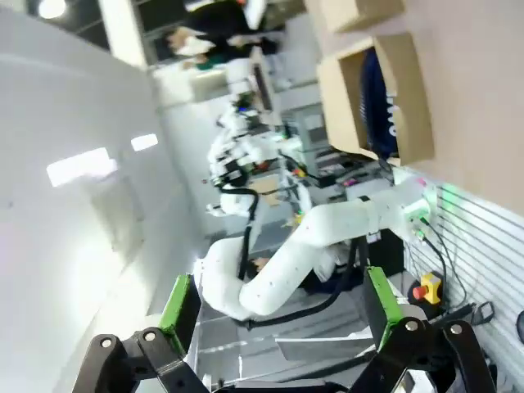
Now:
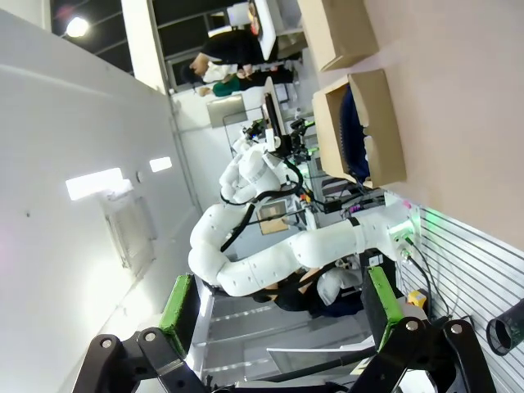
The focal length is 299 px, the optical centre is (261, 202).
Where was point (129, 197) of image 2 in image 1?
[115, 178]
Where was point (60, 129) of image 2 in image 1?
[40, 113]
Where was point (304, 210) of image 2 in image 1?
[297, 185]
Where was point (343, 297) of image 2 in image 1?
[339, 273]
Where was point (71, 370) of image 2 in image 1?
[67, 366]
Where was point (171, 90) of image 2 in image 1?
[152, 66]
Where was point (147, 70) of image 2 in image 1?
[127, 47]
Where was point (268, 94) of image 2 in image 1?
[258, 65]
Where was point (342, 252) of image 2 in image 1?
[354, 233]
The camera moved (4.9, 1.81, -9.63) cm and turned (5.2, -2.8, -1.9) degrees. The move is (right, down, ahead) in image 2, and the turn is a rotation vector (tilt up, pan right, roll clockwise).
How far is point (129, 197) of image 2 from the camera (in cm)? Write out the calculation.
Match in image 1: (115, 178)
Lens distortion: too large to triangulate
Depth ≈ 316.0 cm
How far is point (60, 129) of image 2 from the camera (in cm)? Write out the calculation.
Match in image 1: (40, 113)
Lens distortion: too large to triangulate
Depth ≈ 202.3 cm
